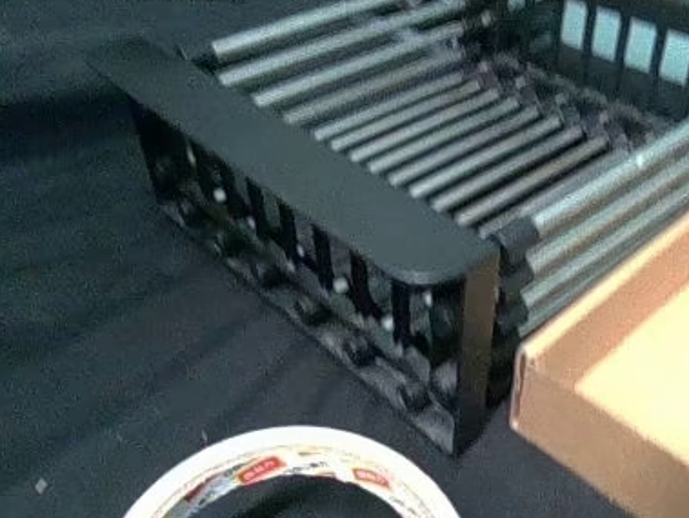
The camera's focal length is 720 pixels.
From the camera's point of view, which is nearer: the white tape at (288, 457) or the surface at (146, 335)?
Closer: the white tape at (288, 457)
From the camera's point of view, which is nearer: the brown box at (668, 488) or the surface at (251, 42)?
Closer: the brown box at (668, 488)
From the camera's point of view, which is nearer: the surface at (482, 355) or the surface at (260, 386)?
Closer: the surface at (482, 355)
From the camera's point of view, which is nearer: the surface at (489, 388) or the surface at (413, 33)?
Closer: the surface at (489, 388)
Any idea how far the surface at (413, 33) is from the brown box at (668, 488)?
My estimate is 32.7 centimetres.
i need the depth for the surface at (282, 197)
22.5 centimetres, roughly.
